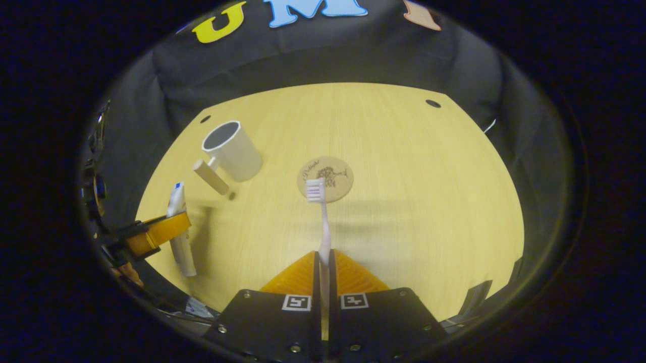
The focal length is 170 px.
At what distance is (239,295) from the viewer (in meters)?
0.06

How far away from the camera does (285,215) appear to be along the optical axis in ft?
0.76

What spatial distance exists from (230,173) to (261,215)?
9.8 cm

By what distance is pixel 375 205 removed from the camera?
224 mm

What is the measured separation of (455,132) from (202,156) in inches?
26.58

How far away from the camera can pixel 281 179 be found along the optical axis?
0.27 meters

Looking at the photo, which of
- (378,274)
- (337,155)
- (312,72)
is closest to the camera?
(378,274)

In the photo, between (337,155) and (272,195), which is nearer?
(272,195)

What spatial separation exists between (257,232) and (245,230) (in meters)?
0.02

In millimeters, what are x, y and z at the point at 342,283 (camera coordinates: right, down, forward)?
(12, 73, 89)

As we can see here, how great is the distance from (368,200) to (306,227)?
99mm

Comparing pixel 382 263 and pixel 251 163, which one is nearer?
pixel 382 263

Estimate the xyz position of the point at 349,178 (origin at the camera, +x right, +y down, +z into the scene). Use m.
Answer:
(0.041, -0.013, 0.250)

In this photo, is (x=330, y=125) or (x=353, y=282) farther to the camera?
(x=330, y=125)

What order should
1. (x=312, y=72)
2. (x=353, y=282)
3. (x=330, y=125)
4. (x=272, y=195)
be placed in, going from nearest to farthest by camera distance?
(x=353, y=282)
(x=272, y=195)
(x=330, y=125)
(x=312, y=72)

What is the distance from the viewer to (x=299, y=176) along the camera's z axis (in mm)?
261

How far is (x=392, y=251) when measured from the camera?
0.605 ft

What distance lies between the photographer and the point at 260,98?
0.51m

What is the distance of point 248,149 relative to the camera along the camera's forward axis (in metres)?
0.24

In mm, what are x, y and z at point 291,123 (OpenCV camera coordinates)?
(-77, -171, 361)

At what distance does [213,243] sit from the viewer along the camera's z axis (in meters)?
0.21

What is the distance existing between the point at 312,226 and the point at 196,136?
1.826 ft

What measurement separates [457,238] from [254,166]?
36.3 centimetres
